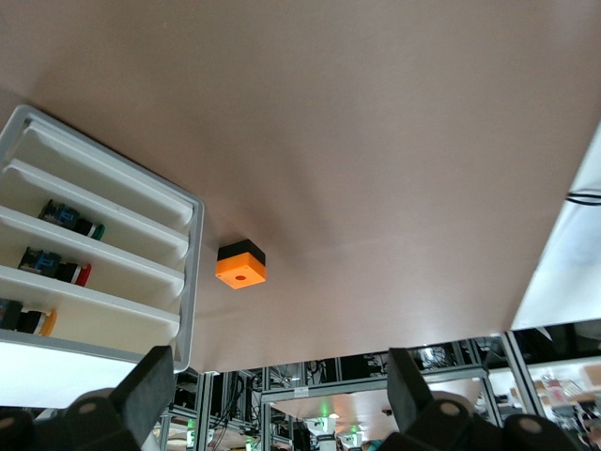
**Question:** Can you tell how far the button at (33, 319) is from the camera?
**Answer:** 0.444 m

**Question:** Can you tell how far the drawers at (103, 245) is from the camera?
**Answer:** 0.470 m

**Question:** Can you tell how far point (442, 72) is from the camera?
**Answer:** 0.461 m

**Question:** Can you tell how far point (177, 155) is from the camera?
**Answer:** 0.554 m

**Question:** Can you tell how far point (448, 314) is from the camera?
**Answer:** 1.129 m

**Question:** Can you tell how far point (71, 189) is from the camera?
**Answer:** 0.470 m

